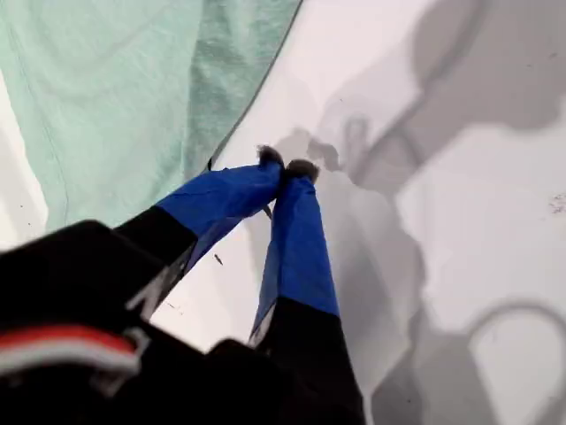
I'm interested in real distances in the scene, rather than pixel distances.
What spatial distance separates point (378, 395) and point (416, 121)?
0.11m

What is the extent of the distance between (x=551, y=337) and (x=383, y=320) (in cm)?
5.6

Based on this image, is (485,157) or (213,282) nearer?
(485,157)

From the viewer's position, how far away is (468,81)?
137mm

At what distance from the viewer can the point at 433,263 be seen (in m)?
0.15

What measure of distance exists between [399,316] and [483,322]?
2.9 centimetres

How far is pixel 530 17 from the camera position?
12.5 cm

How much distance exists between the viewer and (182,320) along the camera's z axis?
0.804 ft

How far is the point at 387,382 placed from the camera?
6.90 inches

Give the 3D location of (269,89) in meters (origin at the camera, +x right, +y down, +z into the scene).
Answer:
(-0.005, -0.050, 0.179)

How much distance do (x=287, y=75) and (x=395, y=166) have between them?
0.06m

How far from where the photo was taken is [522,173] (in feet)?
0.44

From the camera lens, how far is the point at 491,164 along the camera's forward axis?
0.14 meters

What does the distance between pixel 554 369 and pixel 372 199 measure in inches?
3.16

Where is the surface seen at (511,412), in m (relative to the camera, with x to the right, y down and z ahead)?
(0.080, 0.069, 0.151)

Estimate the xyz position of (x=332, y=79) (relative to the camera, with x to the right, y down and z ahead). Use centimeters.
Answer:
(1.9, -5.0, 16.2)

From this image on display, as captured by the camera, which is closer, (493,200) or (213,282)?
(493,200)

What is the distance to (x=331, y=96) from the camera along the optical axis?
0.537ft

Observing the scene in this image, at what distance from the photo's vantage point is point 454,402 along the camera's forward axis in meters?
0.16
